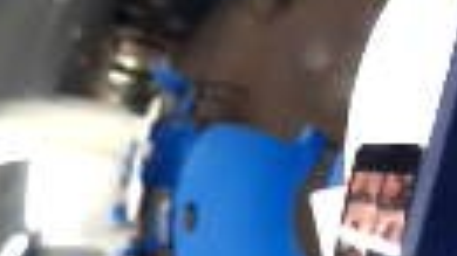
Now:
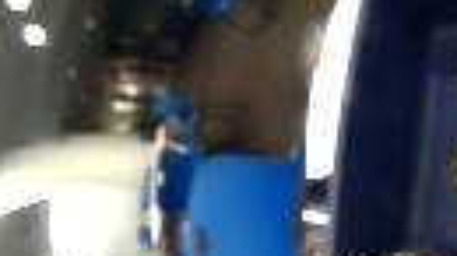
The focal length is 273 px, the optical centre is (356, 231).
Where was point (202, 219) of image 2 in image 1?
[193, 192]
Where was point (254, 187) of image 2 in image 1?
[261, 165]
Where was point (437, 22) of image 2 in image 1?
out of view
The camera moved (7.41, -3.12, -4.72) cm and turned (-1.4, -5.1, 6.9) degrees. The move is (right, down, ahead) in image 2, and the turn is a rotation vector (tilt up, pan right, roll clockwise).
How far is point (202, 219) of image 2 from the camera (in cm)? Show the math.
Match in image 1: (193, 192)
Lens distortion: too large to triangulate
Depth ~ 67.2 cm
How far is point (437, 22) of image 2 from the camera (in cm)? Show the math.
Match in image 1: out of view, so can't triangulate
Depth ~ 21.8 cm
